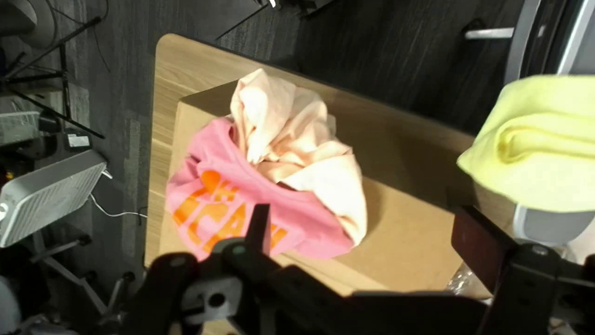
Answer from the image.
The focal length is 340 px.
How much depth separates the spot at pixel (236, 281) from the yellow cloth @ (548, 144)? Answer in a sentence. Measured from the camera, the yellow cloth @ (548, 144) sits behind the spot at pixel (236, 281) by 169 millimetres.
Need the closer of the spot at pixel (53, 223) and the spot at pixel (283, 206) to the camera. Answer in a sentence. In the depth comparison of the spot at pixel (53, 223) and the spot at pixel (283, 206), the closer one is the spot at pixel (283, 206).
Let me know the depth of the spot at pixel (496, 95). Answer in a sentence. In camera coordinates, the spot at pixel (496, 95) has a depth of 1238 millimetres.
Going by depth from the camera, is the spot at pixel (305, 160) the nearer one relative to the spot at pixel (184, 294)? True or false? false
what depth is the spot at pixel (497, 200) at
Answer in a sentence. Relative to the camera, the spot at pixel (497, 200) sits at a depth of 513 millimetres.
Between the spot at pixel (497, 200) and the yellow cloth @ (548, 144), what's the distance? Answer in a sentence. The straight-line distance between the spot at pixel (497, 200) and the yellow cloth @ (548, 144) is 263 millimetres.
